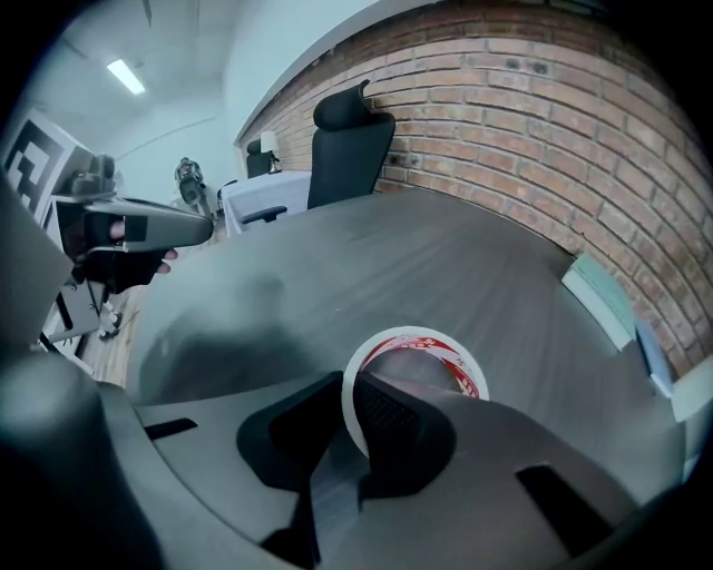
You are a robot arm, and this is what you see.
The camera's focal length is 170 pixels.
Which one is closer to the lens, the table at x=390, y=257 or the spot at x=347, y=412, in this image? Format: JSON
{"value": "spot at x=347, y=412"}
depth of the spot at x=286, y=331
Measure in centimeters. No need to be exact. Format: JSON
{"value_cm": 14}
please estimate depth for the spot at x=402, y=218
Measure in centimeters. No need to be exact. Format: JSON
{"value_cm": 31}
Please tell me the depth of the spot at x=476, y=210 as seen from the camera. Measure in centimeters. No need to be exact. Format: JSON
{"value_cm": 38}
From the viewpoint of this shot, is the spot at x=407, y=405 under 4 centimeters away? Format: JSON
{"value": false}
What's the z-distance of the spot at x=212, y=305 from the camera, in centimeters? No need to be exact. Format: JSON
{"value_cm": 16}
